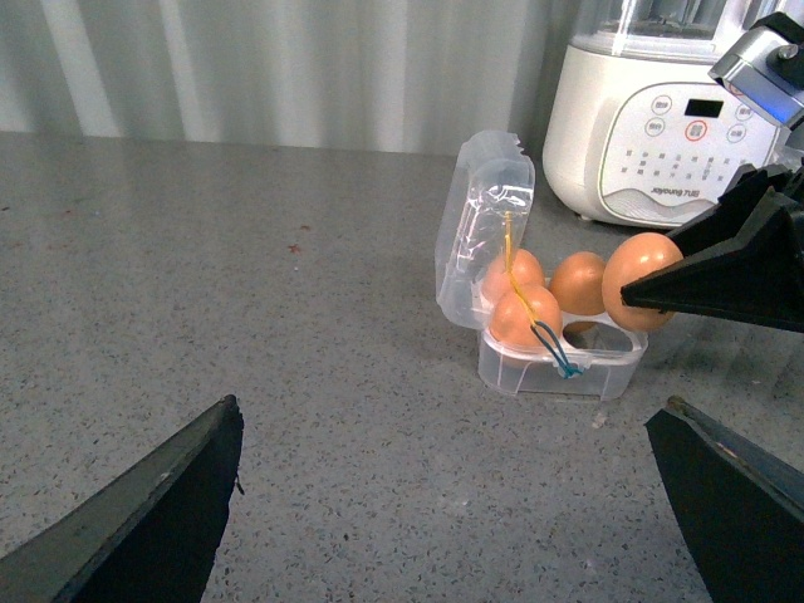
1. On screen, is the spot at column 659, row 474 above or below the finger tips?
below
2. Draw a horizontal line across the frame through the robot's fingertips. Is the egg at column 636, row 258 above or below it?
above
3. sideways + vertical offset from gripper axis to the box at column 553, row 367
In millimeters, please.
right: 81 mm; down: 108 mm
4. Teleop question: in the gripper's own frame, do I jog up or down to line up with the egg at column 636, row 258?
down
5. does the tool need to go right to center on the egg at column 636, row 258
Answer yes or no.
yes
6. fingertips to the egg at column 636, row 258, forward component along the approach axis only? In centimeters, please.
approximately 16.4 cm
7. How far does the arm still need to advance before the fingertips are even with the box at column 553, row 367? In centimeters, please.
approximately 16.0 cm
